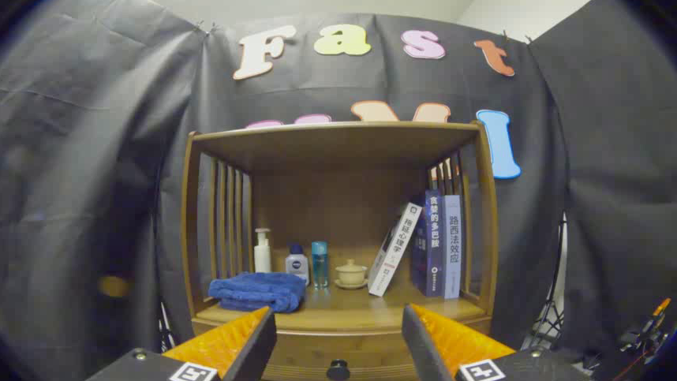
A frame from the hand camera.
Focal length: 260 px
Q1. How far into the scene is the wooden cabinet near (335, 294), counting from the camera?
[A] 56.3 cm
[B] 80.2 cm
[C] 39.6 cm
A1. A

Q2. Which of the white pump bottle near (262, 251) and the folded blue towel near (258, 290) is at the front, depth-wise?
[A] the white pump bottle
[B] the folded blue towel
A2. B

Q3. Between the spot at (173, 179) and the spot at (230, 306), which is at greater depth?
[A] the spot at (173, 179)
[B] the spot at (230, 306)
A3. A

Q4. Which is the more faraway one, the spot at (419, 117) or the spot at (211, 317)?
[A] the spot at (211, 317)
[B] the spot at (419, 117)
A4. B

